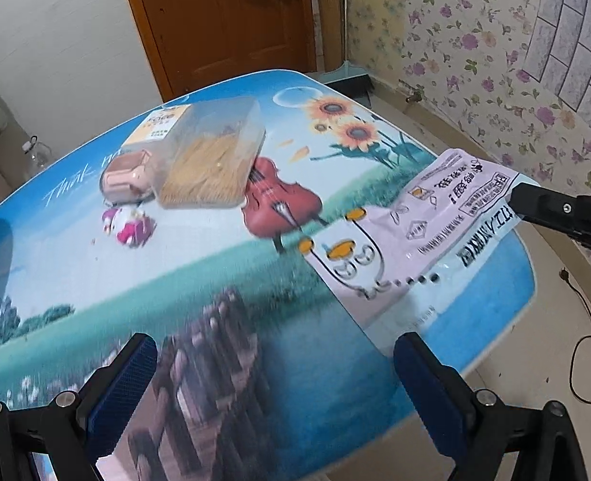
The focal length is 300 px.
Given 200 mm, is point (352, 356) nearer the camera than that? yes
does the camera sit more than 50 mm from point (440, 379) yes
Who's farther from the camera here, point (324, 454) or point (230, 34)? Point (230, 34) is further.
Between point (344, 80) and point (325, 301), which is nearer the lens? That's point (325, 301).
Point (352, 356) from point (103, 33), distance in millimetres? It comes to 1505 mm.
